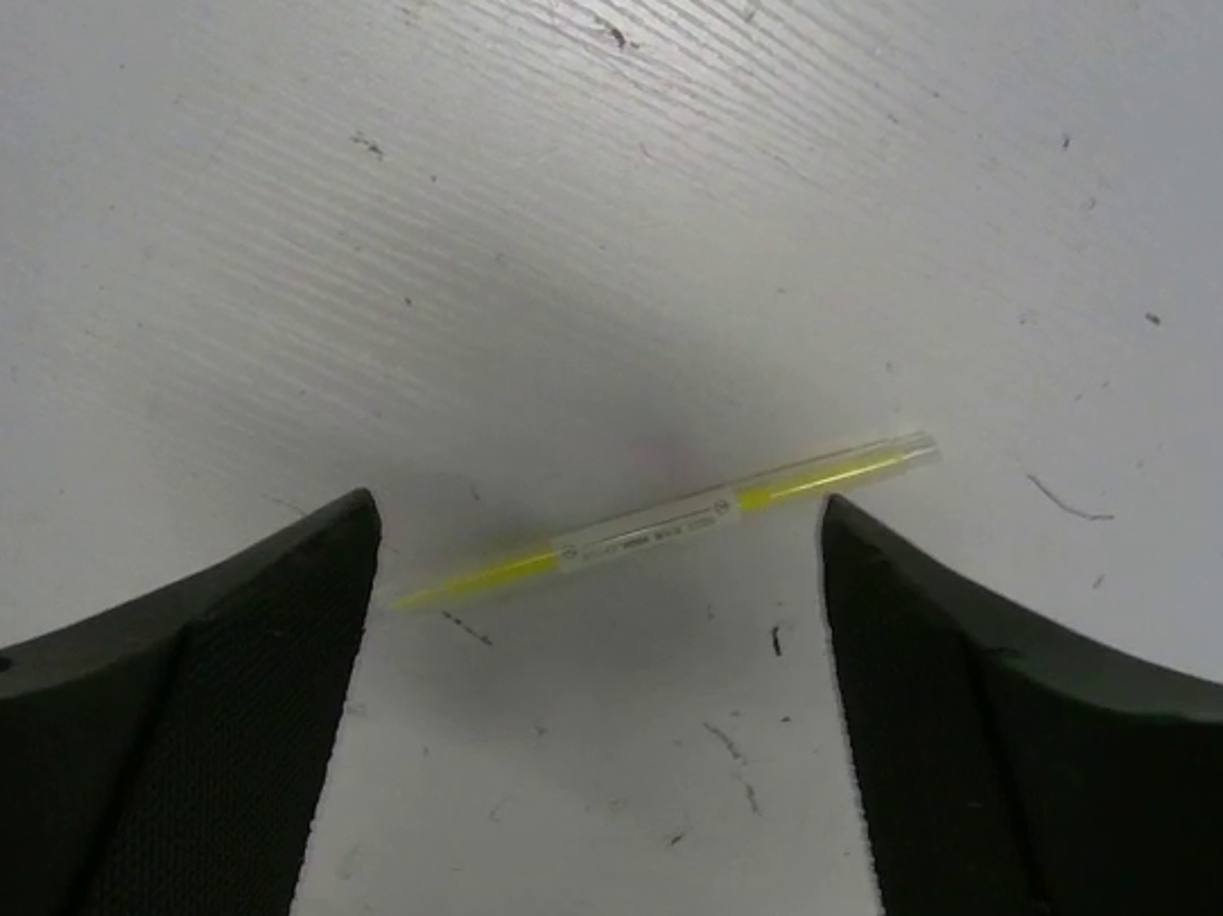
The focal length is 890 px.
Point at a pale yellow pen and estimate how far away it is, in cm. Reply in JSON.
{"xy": [706, 512], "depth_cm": 23.3}
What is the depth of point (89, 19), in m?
0.19
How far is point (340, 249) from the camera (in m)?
0.21
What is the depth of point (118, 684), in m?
0.08
